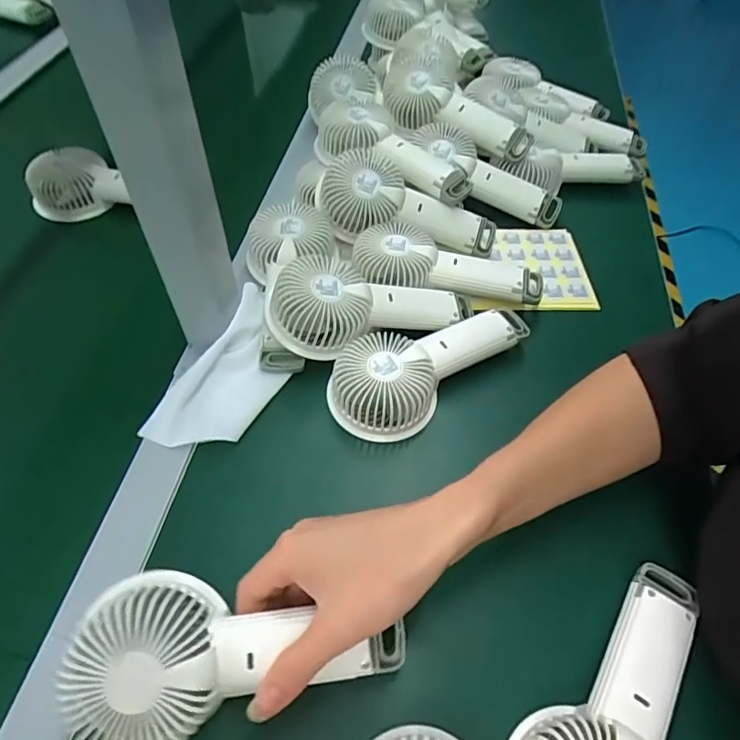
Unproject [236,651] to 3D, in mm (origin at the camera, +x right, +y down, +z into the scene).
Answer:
(-72, 151, 275)

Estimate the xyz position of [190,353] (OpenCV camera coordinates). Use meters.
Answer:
(-0.161, -0.015, 0.458)

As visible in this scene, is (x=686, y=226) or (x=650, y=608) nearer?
(x=650, y=608)

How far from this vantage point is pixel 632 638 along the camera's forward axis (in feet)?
1.005

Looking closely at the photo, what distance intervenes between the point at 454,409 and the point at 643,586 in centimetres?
18.5

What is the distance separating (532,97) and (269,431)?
52.2 centimetres

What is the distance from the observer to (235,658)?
27.4 cm

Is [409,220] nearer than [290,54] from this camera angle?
Yes

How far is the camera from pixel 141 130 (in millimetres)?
293

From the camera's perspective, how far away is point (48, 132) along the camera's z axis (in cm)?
53.1

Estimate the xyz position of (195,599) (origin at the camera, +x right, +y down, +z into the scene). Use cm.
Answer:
(-10.1, 13.2, 29.5)

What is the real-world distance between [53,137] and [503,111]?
0.481m

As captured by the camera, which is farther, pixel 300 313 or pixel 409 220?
pixel 409 220

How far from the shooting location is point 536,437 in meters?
0.326

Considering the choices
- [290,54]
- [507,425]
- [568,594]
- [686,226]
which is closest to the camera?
[568,594]

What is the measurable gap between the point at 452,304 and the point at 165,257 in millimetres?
243

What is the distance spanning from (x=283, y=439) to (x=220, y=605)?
13.6 centimetres

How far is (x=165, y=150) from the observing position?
0.306 metres

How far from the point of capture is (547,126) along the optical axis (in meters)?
0.594

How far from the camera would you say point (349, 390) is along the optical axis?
396 mm

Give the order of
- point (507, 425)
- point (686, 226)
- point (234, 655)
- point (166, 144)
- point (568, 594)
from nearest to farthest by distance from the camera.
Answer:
point (234, 655), point (166, 144), point (568, 594), point (507, 425), point (686, 226)

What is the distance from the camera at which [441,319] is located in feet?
1.493

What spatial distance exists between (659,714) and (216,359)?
1.237 feet
